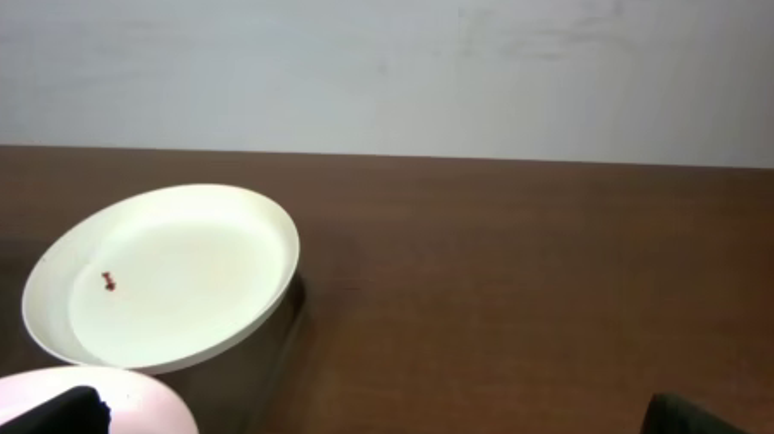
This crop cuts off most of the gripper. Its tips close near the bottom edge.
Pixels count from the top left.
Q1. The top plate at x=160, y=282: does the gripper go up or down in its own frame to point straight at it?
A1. Down

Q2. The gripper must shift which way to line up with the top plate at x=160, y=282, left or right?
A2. Left

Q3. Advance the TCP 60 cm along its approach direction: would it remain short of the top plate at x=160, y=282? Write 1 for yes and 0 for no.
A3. 0

